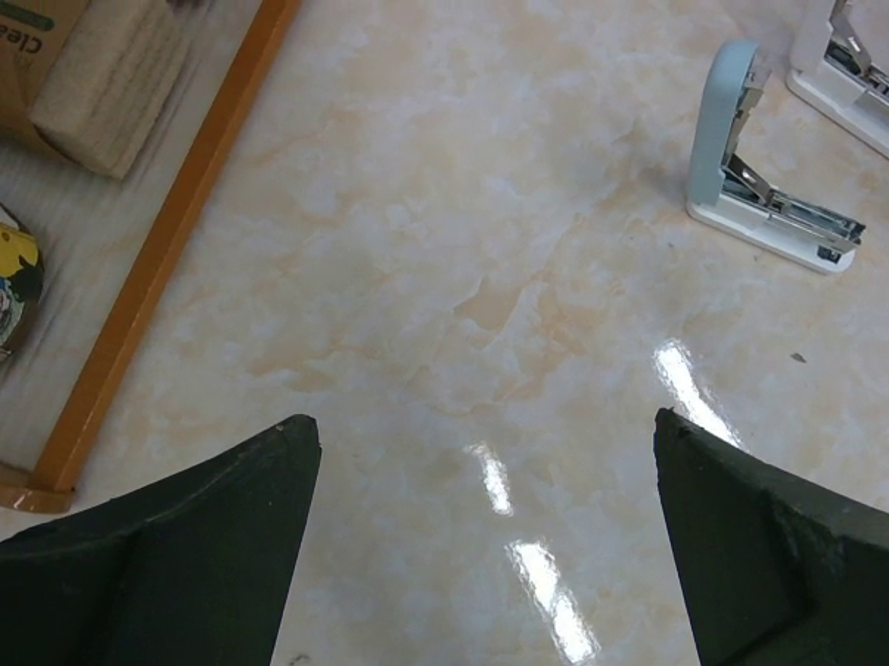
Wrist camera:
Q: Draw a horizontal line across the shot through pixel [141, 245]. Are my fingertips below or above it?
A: Below
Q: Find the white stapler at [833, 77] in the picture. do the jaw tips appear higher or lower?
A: Lower
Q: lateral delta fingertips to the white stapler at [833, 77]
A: 0.218 m to the right
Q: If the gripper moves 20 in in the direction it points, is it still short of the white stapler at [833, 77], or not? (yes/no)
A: No
